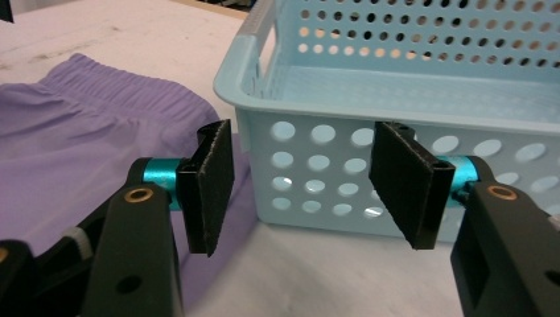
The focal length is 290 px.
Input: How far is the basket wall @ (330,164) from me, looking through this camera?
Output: around 110 millimeters
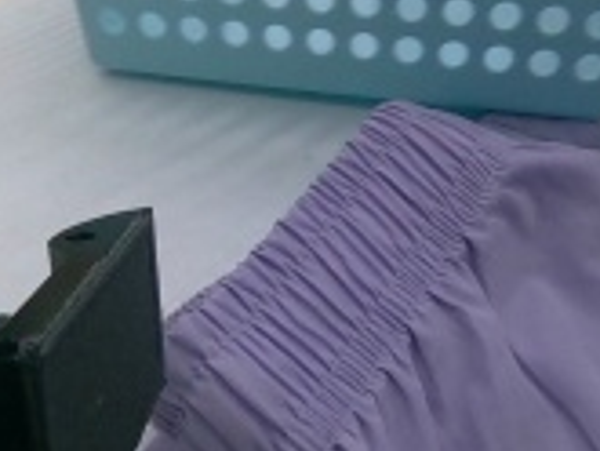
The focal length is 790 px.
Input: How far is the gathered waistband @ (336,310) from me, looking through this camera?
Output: around 168 millimeters
